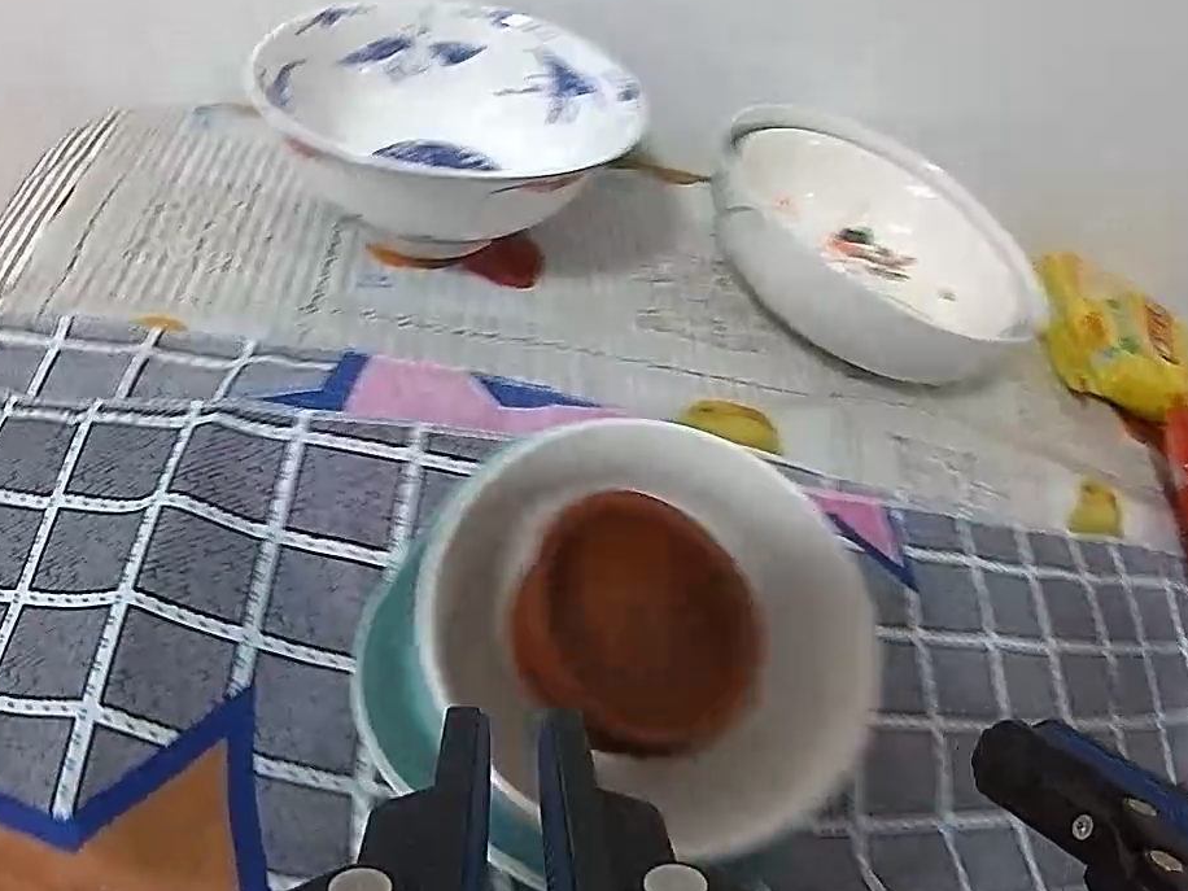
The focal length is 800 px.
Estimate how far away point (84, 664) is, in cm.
21.0
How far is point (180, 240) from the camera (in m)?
0.34
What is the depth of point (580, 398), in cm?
31.5
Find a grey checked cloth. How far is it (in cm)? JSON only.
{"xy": [29, 537], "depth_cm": 24.0}
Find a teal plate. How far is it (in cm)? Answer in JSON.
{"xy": [396, 690], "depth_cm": 21.5}
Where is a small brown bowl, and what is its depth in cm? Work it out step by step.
Location: (636, 623)
Endpoints: (537, 548), (743, 712)
Size in the image = sqrt((743 - 537)**2 + (712 - 548)**2) = 263 px
Real size ~ 7.1 cm
Depth = focal length * real size / size in the image = 800 * 7.1 / 263 = 21.6 cm
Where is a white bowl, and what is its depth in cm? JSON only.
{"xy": [483, 557], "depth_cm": 20.2}
